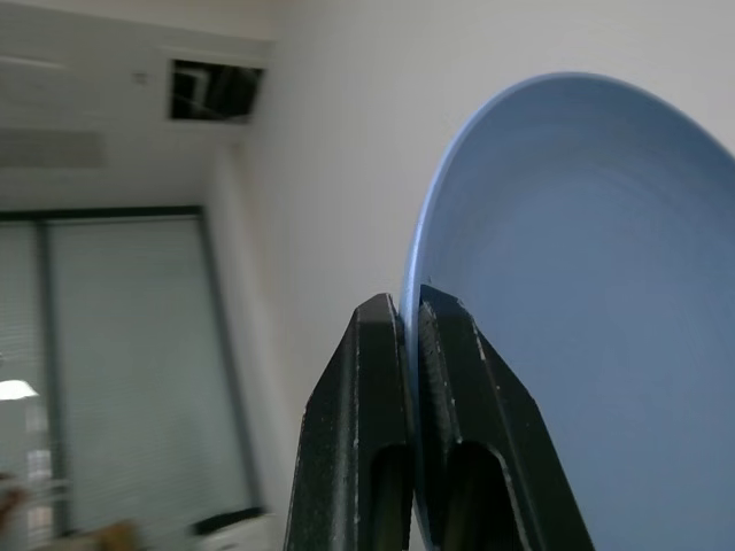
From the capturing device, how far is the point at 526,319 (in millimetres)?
127

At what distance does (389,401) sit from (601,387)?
0.301ft

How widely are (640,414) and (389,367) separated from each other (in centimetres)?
10.0

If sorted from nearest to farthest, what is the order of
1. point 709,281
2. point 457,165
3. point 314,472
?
point 314,472
point 457,165
point 709,281

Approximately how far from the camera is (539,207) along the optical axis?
0.14 m

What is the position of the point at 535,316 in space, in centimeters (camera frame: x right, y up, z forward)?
(4.9, -1.2, 12.9)

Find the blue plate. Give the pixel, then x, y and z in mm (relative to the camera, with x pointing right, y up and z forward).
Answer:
[596, 321], at (71, -14, 135)

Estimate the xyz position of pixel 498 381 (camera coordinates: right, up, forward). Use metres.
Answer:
(0.021, -0.016, 0.068)

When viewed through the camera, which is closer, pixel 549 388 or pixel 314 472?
pixel 314 472

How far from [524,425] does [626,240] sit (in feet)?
0.38

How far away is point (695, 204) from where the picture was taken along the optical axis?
0.540ft

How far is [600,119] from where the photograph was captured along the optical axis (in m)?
0.15

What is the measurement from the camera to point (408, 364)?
7.8 centimetres

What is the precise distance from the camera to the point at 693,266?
15.9 cm

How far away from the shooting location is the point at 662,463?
0.408 feet

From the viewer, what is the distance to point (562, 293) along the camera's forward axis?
13.4 centimetres

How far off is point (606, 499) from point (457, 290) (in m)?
0.07
